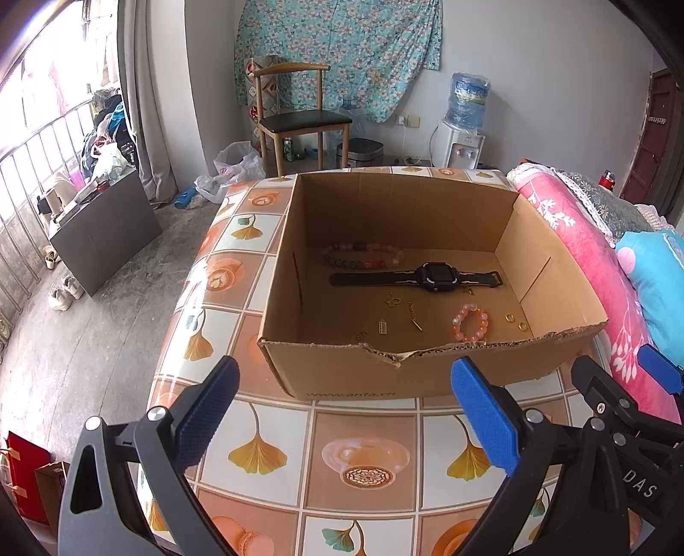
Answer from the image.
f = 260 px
Operator: So how far away from us is the cardboard box seen at (428, 368) in this picture? A rough figure will do. Say it as you would aloud.
Robot: Sixteen centimetres.
Operator: which is deeper the black watch seen at (436, 276) or the table seen at (368, 466)
Robot: The black watch.
Operator: Quick one: depth of pixel (251, 266)? A rough figure will do. Say it as you would aloud.
Robot: Thirty-four centimetres.
